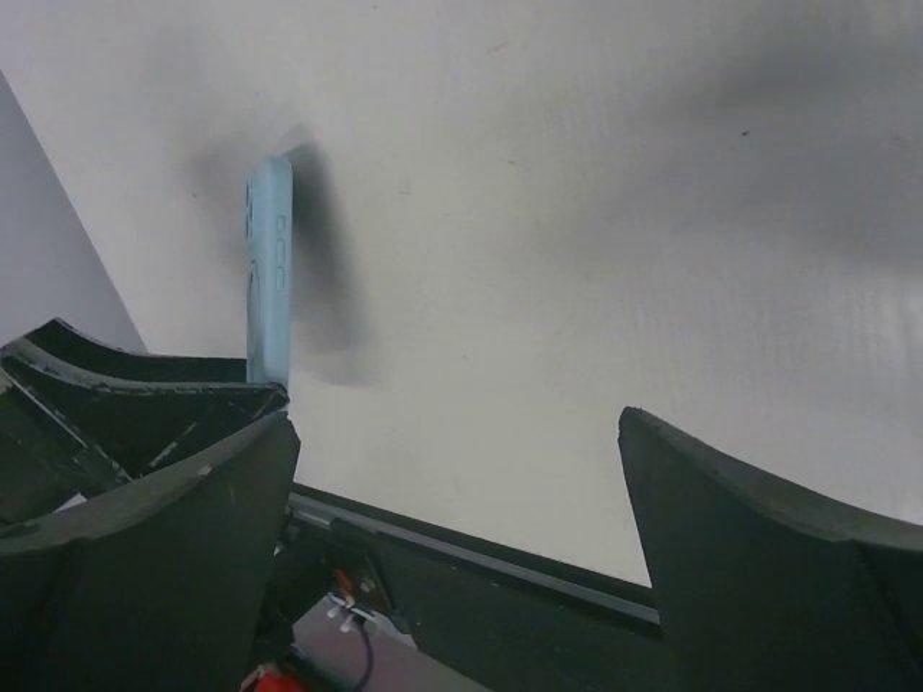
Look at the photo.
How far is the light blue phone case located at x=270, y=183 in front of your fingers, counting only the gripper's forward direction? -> 0.165 m forward.
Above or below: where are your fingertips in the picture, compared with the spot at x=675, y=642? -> The fingertips appear above the spot at x=675, y=642 in the picture.
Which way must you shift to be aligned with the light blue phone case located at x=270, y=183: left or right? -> It's left for the light blue phone case located at x=270, y=183.
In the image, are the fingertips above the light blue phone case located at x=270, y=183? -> No.
